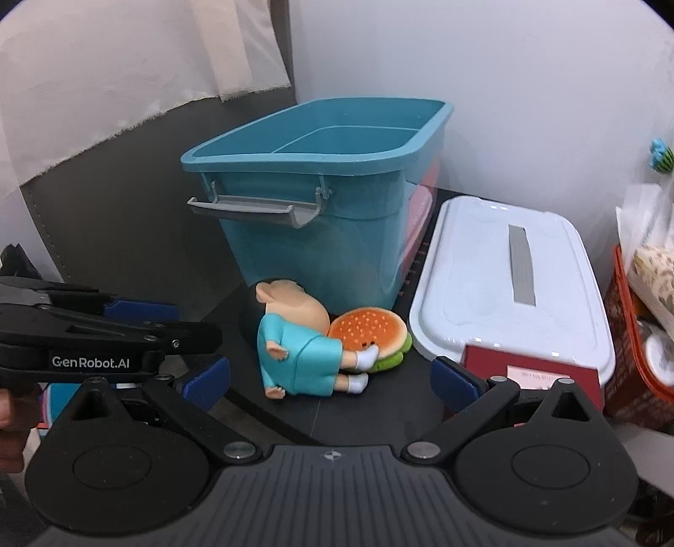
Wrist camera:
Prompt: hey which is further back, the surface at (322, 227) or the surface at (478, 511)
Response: The surface at (322, 227).

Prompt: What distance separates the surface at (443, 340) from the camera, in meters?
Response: 0.228 metres.

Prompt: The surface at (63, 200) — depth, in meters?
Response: 0.187 metres.

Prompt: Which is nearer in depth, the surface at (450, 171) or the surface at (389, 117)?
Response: The surface at (389, 117).

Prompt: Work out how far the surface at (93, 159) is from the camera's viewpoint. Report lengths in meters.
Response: 0.196 metres.

